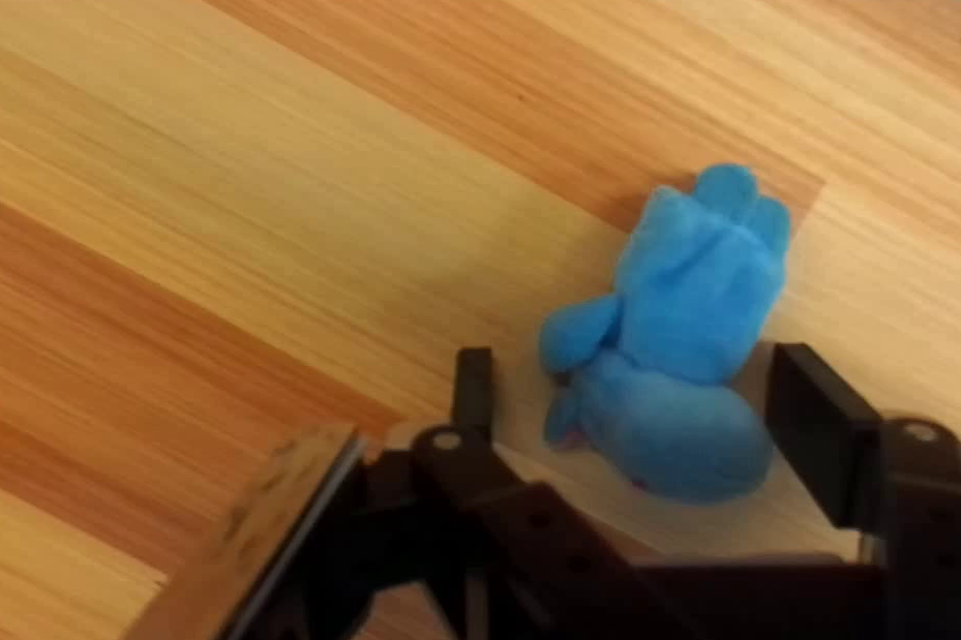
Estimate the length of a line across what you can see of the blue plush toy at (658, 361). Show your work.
True size ≈ 6.0 cm
Edges: (647, 490), (673, 188)
Size in the image = √((673 − 647)² + (490 − 188)²) = 303 px
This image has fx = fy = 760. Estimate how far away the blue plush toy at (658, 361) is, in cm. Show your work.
Depth = focal length × true size ÷ size in the image = 760 × 6.0 ÷ 303 = 15.0 cm
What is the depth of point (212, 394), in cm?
17.1
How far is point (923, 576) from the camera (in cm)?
8.4
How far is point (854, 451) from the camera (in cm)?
13.1
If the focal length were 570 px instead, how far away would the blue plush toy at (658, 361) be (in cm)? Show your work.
Depth = focal length × true size ÷ size in the image = 570 × 6.0 ÷ 303 = 11.3 cm
